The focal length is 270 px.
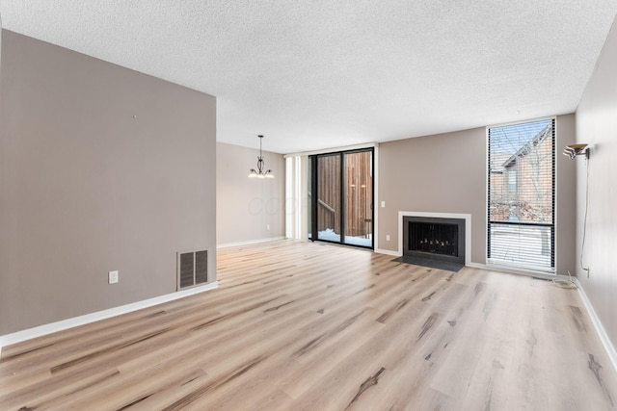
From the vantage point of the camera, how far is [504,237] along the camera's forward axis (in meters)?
4.68

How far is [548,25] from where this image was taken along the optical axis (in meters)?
2.07

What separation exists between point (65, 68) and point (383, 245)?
5.87m

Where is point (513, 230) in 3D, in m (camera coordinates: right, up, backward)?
(3.49, -0.43, -4.59)

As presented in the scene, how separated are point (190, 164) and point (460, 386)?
136 inches

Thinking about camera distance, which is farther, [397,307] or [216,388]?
[397,307]

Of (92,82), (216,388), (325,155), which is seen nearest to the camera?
(216,388)

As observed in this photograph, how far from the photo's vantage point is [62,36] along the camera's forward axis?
2.33 m

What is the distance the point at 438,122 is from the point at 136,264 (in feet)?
16.1

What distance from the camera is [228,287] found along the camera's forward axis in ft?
12.1

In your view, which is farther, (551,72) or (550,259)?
(550,259)

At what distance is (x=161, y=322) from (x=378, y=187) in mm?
5038

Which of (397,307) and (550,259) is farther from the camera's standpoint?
(550,259)

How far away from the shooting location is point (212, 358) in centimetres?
206

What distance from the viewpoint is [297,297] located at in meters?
3.32

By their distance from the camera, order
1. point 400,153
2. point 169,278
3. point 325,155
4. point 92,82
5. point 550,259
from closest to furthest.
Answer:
point 92,82, point 169,278, point 550,259, point 400,153, point 325,155

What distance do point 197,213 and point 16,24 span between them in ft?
7.35

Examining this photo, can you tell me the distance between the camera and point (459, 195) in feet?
16.7

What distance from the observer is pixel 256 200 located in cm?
745

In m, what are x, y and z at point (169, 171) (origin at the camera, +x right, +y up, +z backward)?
(-1.67, 0.40, -3.23)

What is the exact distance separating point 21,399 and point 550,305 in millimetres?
4757

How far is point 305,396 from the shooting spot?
167cm

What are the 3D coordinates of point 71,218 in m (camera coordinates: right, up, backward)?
(-2.25, -0.12, -2.55)
